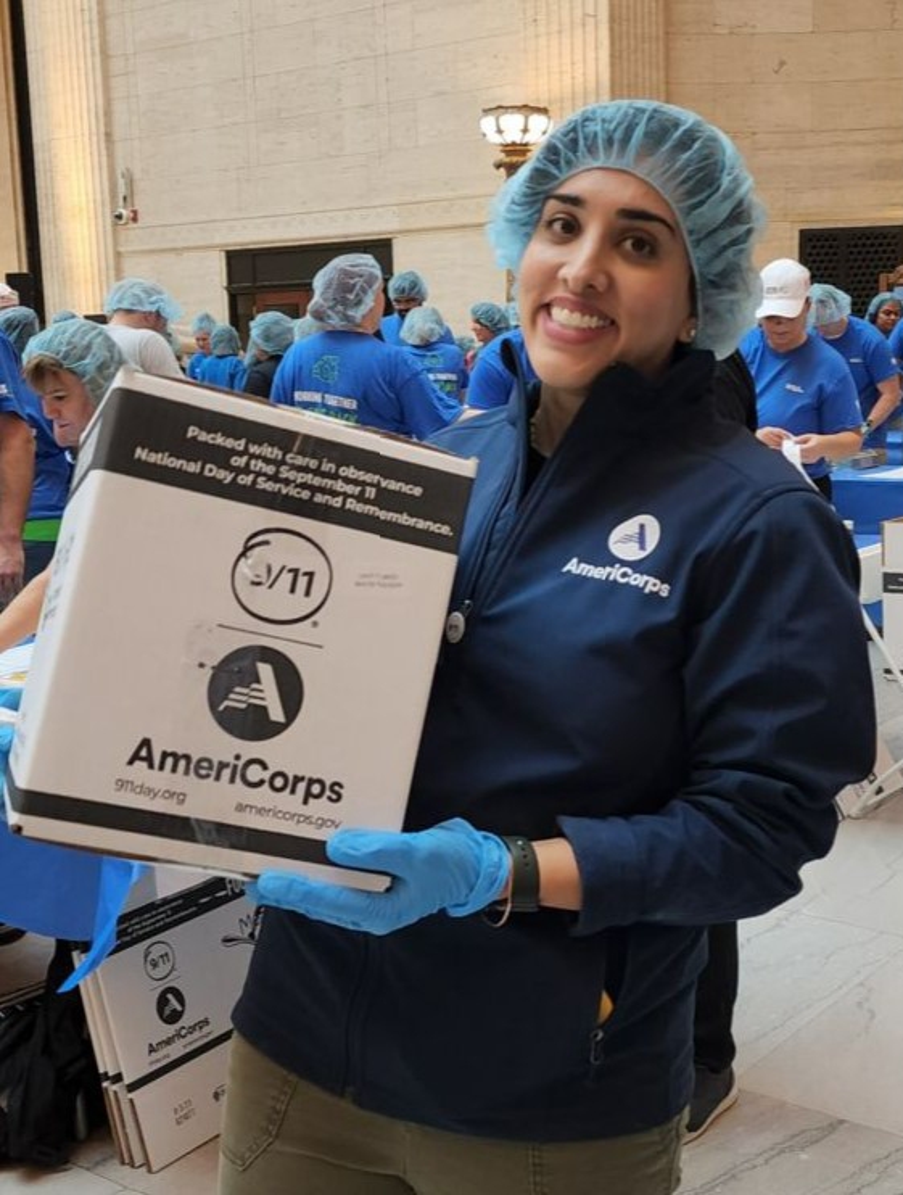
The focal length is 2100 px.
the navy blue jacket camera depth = 1.67 metres
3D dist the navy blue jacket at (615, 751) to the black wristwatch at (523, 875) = 0.12 metres
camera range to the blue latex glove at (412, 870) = 1.60 metres
